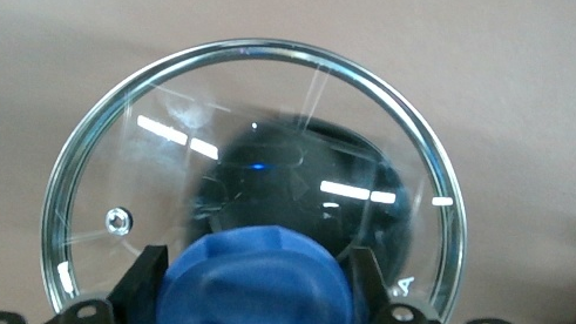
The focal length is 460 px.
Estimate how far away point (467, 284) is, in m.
0.438
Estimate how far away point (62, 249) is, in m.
0.187
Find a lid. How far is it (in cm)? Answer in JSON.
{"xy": [231, 134], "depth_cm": 24.3}
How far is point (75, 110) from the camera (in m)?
0.394
